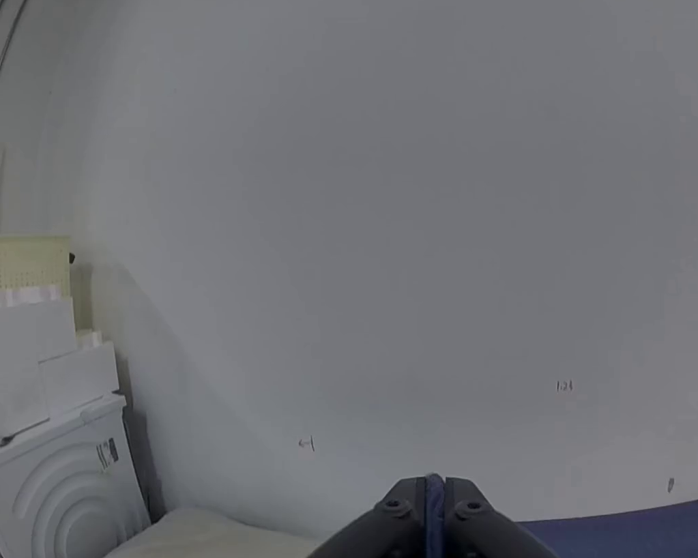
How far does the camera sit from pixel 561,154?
approximately 75.6 cm

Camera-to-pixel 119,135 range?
approximately 121.3 cm

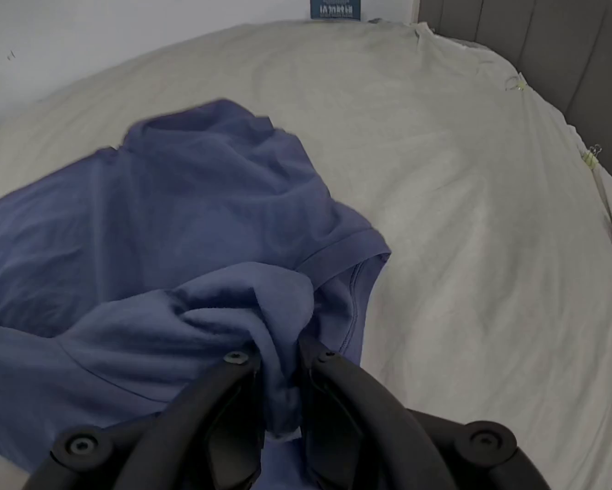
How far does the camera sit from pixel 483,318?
approximately 15.2 cm

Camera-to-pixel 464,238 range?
approximately 18.2 cm

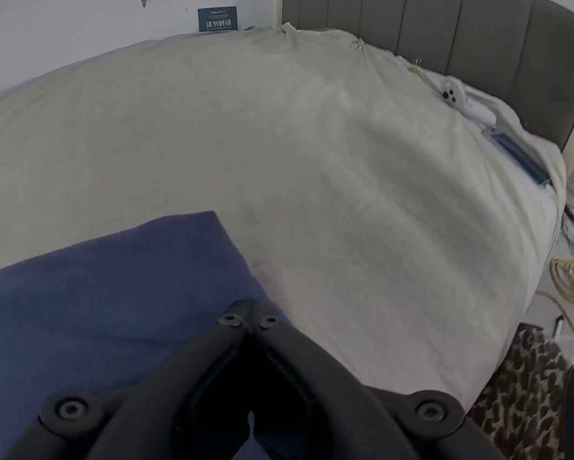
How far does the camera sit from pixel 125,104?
approximately 31.3 cm

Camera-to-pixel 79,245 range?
approximately 14.8 cm

